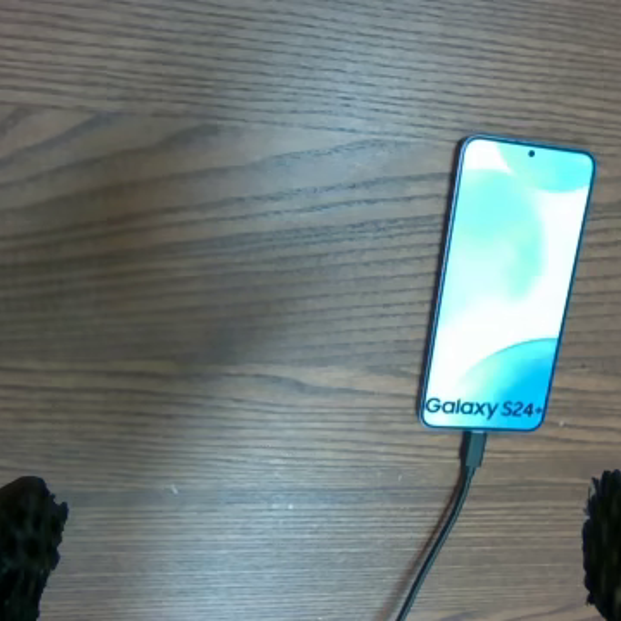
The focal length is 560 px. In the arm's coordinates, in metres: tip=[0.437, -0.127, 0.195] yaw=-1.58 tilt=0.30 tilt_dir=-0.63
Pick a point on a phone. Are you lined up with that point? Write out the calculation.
Phone: pixel (521, 195)
Going straight down, the gripper lands at: (257, 296)
Offset right in the picture ≈ 0.137 m
Offset up in the picture ≈ 0.052 m
Picture right, in the arm's axes = (cos(yaw), sin(yaw)) = (cos(-1.58), sin(-1.58)) = (-0.009, -1.000)
Picture up, in the arm's axes = (-sin(yaw), cos(yaw)) = (1.000, -0.009)
Move = offset right * picture right + offset up * picture up = 0.137 * (-0.009, -1.000) + 0.052 * (1.000, -0.009) = (0.051, -0.137) m
New position = tip + move = (0.437, -0.127) + (0.051, -0.137) = (0.488, -0.264) m
Distance to move = sqrt(0.051^2 + (-0.137)^2) = 0.146 m
Lined up (within 0.02 m)? 0.146 >= 0.02, so no
